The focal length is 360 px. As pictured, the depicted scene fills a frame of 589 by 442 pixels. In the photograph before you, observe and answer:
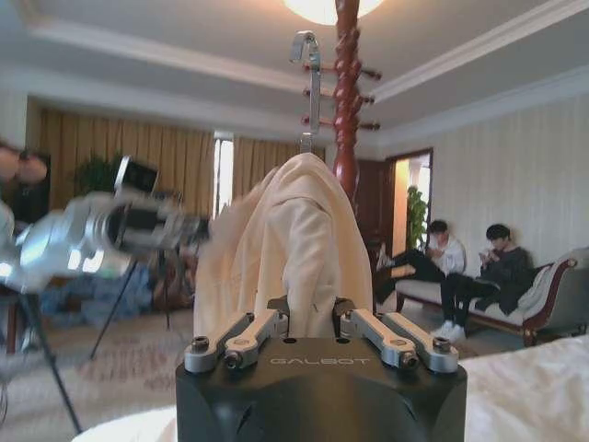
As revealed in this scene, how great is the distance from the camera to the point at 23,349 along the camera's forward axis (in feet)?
8.566

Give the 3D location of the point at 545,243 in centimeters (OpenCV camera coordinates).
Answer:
(246.6, 19.7, 345.2)

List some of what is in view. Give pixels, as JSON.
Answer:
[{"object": "cream fabric", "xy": [294, 250]}]

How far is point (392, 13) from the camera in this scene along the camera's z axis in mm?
2757

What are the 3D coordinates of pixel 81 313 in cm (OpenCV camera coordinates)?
(-192.7, 83.4, 329.3)

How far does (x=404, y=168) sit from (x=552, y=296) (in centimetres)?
305.7

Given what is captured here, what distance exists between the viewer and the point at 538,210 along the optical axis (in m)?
3.518

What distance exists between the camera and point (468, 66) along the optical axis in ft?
10.632

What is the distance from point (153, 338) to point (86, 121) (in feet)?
9.861

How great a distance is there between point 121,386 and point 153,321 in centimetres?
135.8

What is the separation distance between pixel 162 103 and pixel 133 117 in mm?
517

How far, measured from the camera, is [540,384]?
0.953 meters

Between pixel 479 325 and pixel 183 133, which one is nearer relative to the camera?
pixel 479 325

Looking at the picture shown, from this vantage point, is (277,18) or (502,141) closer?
(277,18)

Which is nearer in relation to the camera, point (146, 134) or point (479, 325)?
point (479, 325)

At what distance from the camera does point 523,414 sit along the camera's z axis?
779 millimetres

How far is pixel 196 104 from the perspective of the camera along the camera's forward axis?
4.524m

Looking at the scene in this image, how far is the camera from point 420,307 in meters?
4.520
